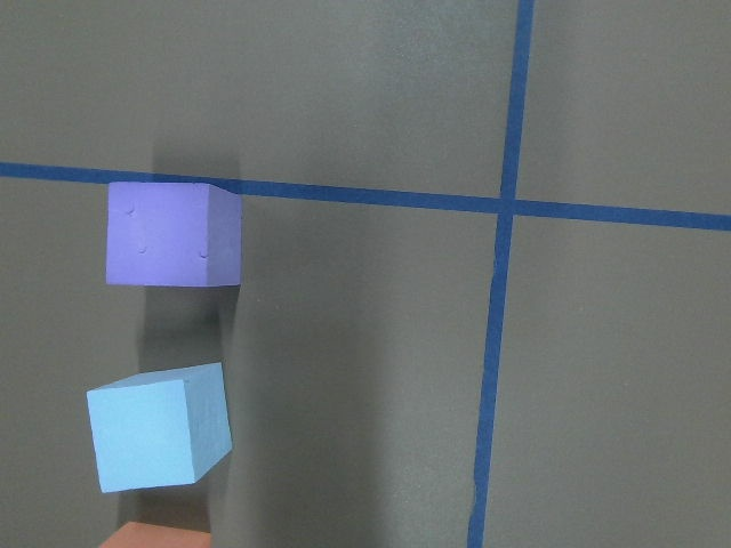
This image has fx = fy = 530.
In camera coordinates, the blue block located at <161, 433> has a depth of 11.9 inches.
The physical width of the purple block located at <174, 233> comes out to 3.2 inches.
